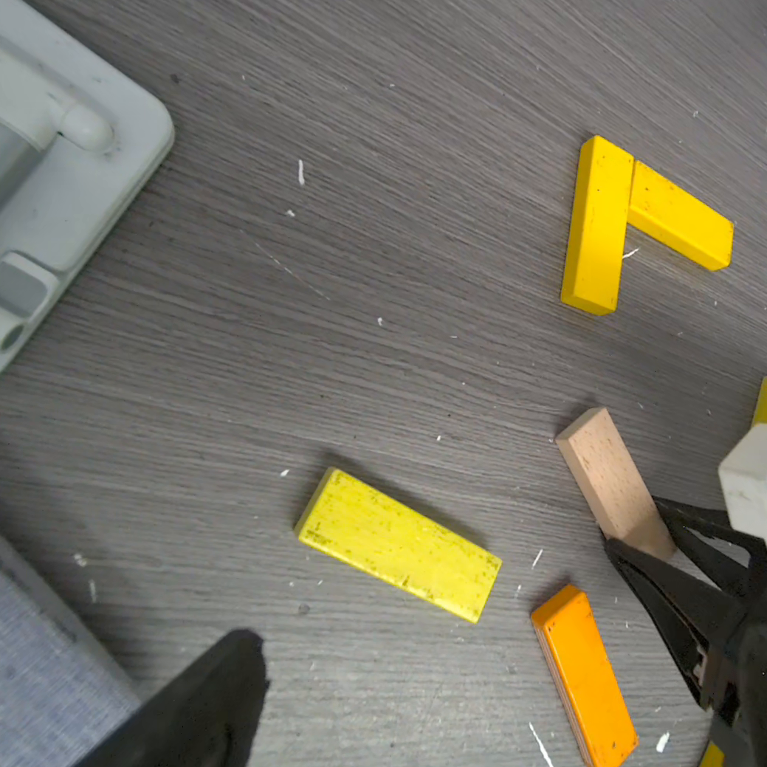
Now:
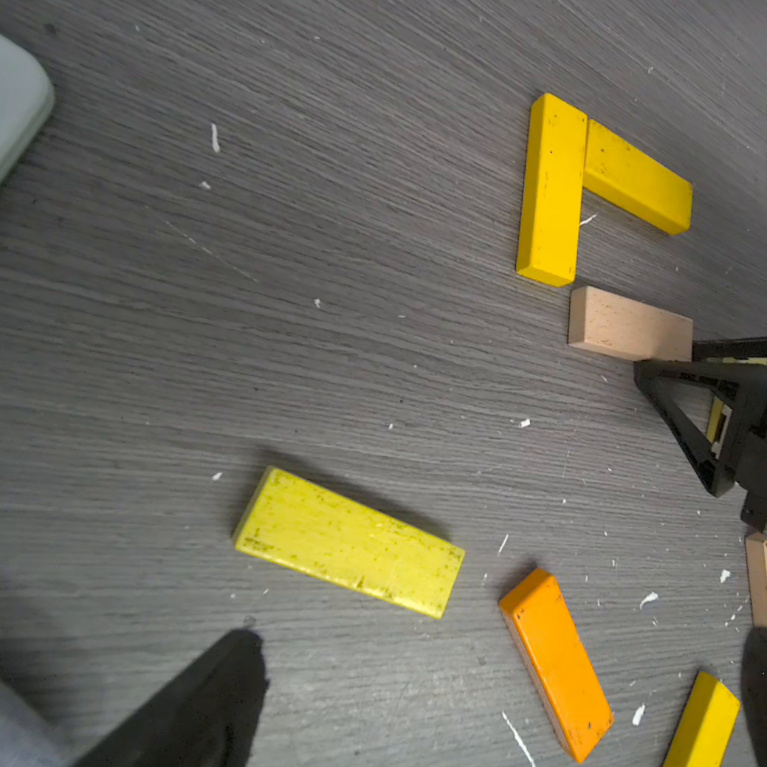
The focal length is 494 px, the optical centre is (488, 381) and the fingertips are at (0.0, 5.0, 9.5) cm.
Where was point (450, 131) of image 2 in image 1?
[505, 169]
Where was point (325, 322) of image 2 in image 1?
[385, 338]
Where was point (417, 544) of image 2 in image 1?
[458, 550]
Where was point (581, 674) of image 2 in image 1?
[607, 693]
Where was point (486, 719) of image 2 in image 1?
[513, 727]
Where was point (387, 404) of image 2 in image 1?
[437, 418]
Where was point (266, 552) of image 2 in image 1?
[324, 545]
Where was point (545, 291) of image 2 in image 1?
[587, 319]
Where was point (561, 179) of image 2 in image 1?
[606, 216]
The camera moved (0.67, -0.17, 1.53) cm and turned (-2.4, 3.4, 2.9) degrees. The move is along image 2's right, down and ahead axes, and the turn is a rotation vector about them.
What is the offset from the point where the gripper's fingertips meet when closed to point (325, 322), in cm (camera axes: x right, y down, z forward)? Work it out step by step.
Same point in image 1: (385, 338)
Lens distortion: small
Corrected for the turn = (385, 338) rotated by (2.4, -3.4, -2.9) degrees = (351, 322)
Shift in x = 351 − 325 = 26 px
Pixels from centre = 351 − 488 = -137 px
Depth = (focal length × move right − pixels from centre × move ahead) / shift = (494 × 0.67 − (-137) × 1.53) / 26 = (330.98 − (-209.61)) / 26 = 540.59 / 26 = 20.8 cm
Right of the camera ≈ -6.8 cm
Down from the camera ≈ -2.3 cm
From the fingertips = (right, down, depth) − fingertips = (-6.8, -2.3, 20.8) − (0.0, 5.0, 9.5) = (-6.8, -7.3, 11.3) cm
Between the fingers? no
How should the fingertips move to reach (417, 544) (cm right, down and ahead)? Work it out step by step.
Same point in image 1: (458, 550)
Lens distortion: small
Corrected for the turn = (458, 550) rotated by (2.4, -3.4, -2.9) degrees = (437, 530)
Shift in x = 437 − 417 = 20 px
Pixels from centre = 437 − 488 = -51 px
Depth = (focal length × move right − pixels from centre × move ahead) / shift = (494 × 0.67 − (-51) × 1.53) / 20 = (330.98 − (-78.03)) / 20 = 409.01 / 20 = 20.5 cm
Right of the camera ≈ -2.9 cm
Down from the camera ≈ 6.3 cm
From the fingertips = (right, down, depth) − fingertips = (-2.9, 6.3, 20.5) − (0.0, 5.0, 9.5) = (-2.9, 1.3, 11.0) cm
Between the fingers? no
